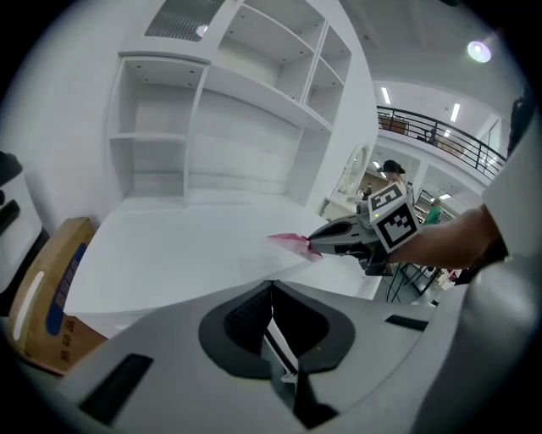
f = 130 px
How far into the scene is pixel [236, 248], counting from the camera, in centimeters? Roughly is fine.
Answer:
Approximately 34 centimetres.
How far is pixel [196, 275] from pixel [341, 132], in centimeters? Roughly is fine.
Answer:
Approximately 152 centimetres.
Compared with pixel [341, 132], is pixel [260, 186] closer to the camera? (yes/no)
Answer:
Yes.
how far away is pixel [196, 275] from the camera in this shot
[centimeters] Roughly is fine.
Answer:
Approximately 23 centimetres.
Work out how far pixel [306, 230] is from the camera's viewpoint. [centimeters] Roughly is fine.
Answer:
Approximately 55 centimetres.
